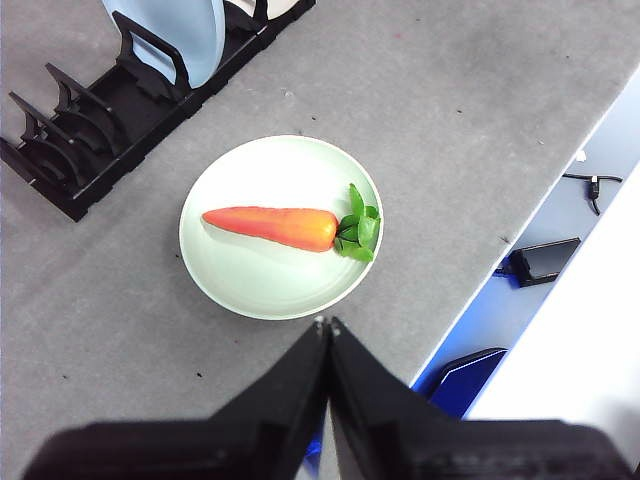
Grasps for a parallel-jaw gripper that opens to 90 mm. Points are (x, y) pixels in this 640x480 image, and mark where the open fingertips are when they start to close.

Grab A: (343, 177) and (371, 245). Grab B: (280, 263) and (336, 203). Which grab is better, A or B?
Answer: B

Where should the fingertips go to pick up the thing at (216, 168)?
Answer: [[271, 251], [306, 205]]

